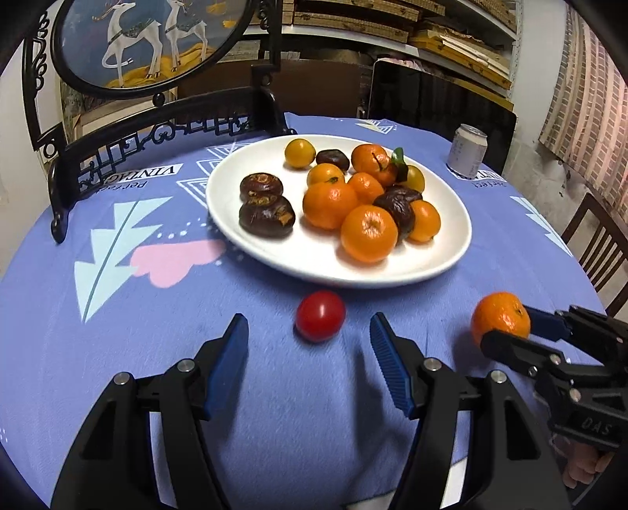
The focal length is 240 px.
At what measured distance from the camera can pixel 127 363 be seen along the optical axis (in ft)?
0.366

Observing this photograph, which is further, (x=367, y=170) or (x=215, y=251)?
(x=367, y=170)

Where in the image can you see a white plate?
[440,251]

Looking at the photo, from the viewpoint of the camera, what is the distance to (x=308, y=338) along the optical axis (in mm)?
132

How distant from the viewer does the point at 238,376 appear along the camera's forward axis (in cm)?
12.1

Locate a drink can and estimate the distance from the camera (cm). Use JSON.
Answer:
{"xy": [467, 151], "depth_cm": 32.3}

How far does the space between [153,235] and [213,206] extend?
0.268ft

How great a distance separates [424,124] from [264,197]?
3.570 ft

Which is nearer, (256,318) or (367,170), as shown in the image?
(256,318)

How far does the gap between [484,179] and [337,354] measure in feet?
1.442

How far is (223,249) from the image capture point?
18.8 centimetres

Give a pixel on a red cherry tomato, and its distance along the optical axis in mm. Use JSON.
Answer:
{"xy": [320, 316], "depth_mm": 128}

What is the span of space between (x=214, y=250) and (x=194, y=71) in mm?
271

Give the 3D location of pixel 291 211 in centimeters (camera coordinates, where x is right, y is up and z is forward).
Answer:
(-1.5, 3.5, 18.6)

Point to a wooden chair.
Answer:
(597, 243)

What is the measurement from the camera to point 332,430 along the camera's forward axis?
10.4cm

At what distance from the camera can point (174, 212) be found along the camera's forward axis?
21.8 centimetres

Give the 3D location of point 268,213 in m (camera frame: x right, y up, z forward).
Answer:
(-0.032, 0.032, 0.178)

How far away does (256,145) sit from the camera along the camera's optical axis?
26.5 centimetres

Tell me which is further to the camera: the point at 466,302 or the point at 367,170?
the point at 367,170

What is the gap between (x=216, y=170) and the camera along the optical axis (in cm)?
20.9
